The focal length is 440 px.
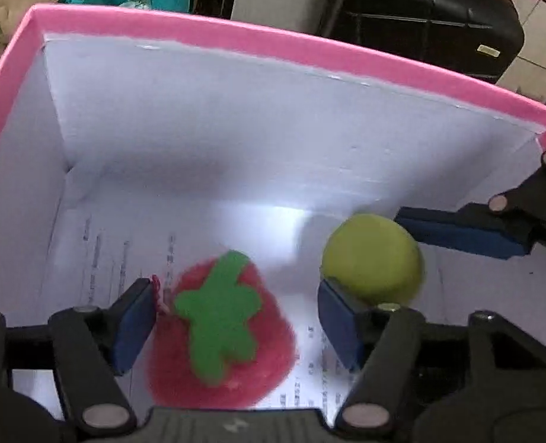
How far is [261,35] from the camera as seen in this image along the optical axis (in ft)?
0.418

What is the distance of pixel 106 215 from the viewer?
0.194m

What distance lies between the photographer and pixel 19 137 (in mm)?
118

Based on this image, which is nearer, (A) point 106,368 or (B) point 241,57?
(A) point 106,368

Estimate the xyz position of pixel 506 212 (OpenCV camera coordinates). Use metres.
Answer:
(0.081, -0.002, 0.139)

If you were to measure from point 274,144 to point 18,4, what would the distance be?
717 mm

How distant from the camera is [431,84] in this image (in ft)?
0.479

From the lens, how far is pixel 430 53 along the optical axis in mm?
702

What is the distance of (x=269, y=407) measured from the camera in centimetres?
17.9

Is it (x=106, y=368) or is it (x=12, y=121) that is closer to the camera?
(x=106, y=368)

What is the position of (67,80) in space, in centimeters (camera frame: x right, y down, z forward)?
(-7.1, -4.8, 13.6)

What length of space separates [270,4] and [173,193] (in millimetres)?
833

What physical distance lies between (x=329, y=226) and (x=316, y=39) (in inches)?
4.41

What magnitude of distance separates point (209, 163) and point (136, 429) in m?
0.139

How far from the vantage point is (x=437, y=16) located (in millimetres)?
637

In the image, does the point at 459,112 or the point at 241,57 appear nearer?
the point at 241,57

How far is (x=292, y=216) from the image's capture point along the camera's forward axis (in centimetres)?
22.1
